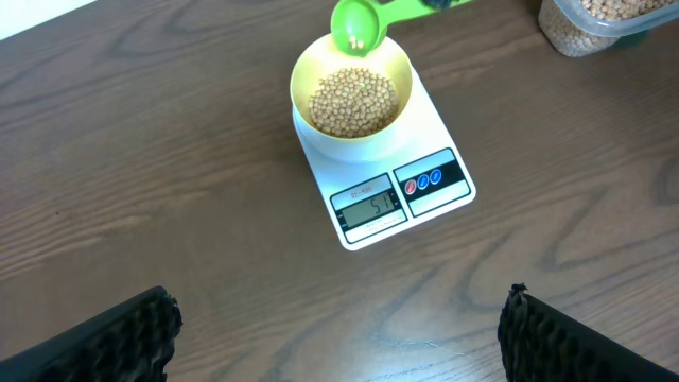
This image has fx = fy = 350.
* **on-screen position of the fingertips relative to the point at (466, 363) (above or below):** above
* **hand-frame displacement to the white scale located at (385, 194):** right 4.6 cm, down 9.1 cm, forward 25.4 cm
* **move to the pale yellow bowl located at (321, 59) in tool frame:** left 2.1 cm, up 3.7 cm, forward 31.4 cm
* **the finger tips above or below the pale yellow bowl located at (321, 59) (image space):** below
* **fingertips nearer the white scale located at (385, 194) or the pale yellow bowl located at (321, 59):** the white scale
